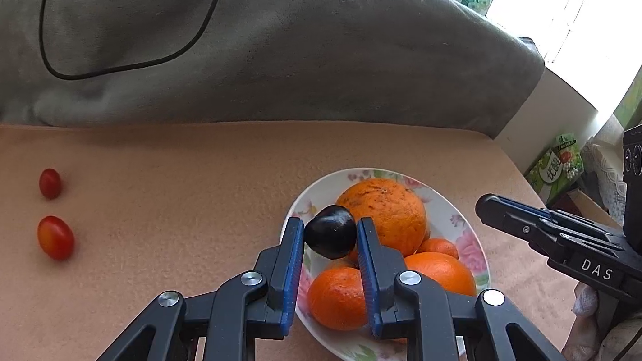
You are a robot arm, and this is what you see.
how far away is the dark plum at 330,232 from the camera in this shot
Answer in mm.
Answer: 113 mm or so.
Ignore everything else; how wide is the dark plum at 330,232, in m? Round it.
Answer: Around 0.02 m, I'd say.
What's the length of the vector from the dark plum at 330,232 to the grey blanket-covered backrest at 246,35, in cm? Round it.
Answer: My estimate is 17 cm.
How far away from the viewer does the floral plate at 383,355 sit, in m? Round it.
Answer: Estimated at 0.14 m.
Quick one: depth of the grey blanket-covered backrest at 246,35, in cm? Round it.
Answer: That's 20 cm.
